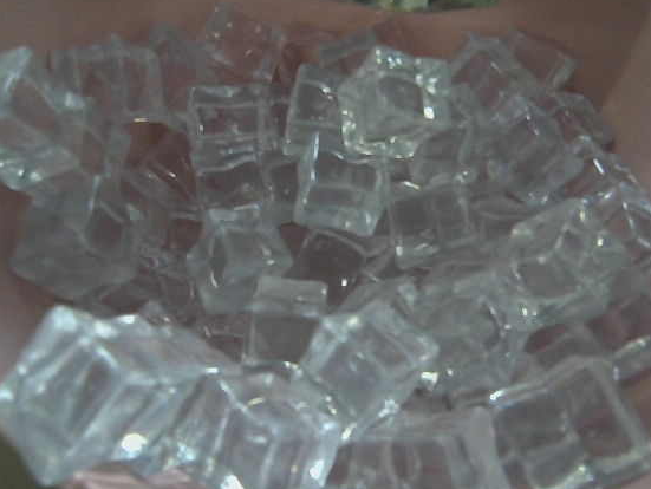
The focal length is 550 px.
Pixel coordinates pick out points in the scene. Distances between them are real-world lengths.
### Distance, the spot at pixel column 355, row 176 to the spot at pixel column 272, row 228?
around 0.031 m

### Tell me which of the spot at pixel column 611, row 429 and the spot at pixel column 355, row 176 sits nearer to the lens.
the spot at pixel column 611, row 429

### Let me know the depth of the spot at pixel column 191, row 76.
around 0.184 m

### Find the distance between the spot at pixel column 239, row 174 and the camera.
around 0.180 m

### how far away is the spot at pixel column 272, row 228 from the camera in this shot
around 0.174 m

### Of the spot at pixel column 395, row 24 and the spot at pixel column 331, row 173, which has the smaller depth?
the spot at pixel column 331, row 173

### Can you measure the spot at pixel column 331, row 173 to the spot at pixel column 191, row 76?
around 0.061 m

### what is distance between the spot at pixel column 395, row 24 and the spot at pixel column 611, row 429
around 0.156 m

